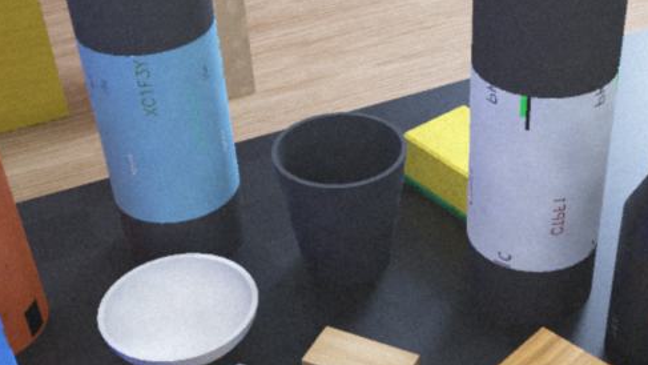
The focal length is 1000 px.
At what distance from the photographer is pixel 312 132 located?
23.99 inches

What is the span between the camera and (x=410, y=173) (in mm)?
676

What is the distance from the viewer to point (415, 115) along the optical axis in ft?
2.479

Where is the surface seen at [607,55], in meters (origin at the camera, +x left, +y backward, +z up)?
(-0.136, -0.474, 0.061)

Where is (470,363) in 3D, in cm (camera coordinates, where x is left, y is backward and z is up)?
(-8.0, -54.4, -9.9)

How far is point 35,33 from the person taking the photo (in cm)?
208.7

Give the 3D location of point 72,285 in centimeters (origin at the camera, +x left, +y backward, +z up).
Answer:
(15.2, -62.3, -6.3)

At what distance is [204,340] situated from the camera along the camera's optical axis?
1.869ft

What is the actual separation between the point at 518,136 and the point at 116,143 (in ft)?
0.747

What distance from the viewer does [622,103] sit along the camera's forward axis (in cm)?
75.1

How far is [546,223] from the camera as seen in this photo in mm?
522

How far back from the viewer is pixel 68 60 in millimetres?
2419

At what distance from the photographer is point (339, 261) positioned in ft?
1.934
